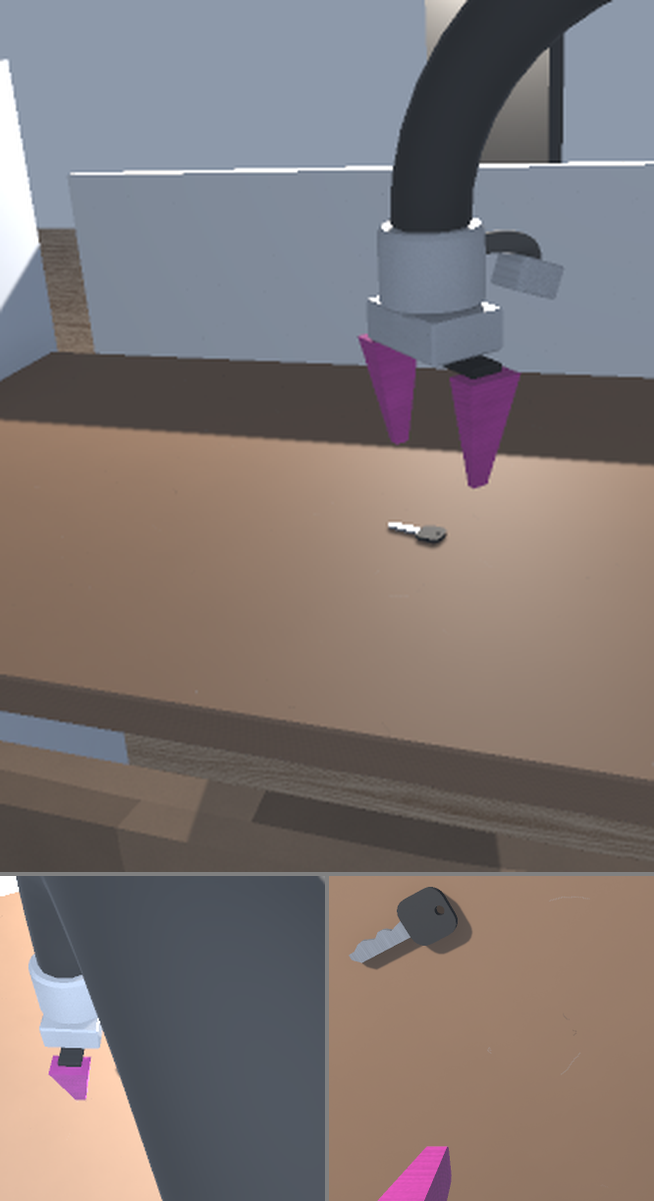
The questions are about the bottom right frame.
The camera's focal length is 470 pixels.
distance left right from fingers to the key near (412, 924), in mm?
Left by 73 mm
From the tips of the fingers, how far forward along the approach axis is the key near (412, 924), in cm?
9.4 cm
